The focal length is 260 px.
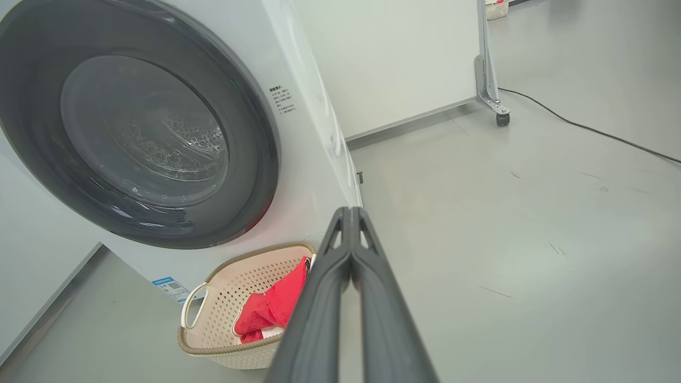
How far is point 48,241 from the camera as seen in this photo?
87.6 cm

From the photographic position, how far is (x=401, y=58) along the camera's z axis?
91.6 centimetres

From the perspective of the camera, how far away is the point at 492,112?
3.340 ft

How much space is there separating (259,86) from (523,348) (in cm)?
57.1

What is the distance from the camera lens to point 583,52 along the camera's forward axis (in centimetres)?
115.3

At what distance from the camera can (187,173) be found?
521mm

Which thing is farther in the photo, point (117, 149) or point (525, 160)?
point (525, 160)

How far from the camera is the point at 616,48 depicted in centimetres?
108.1

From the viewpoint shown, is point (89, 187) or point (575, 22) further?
point (575, 22)

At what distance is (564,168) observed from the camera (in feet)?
2.170

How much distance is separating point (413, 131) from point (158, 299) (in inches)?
42.87

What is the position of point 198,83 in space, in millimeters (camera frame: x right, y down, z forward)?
(-205, -156, 382)

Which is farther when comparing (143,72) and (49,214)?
(49,214)

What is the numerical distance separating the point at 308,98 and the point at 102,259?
1.287m

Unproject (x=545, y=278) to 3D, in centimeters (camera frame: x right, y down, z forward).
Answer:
(37.8, 16.2, 46.5)

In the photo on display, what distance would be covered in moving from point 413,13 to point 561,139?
59.7 centimetres

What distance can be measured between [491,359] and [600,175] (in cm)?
53.6

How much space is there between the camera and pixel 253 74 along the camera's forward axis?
1.274 feet

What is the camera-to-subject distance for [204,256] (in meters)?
0.599

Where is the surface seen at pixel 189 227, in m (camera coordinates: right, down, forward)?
(-0.292, 0.074, 0.511)

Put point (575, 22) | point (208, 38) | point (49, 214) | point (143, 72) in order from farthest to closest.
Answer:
point (575, 22), point (49, 214), point (143, 72), point (208, 38)

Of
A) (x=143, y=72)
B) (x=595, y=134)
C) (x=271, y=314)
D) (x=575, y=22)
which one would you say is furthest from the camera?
(x=575, y=22)

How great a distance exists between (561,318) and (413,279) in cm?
25.1
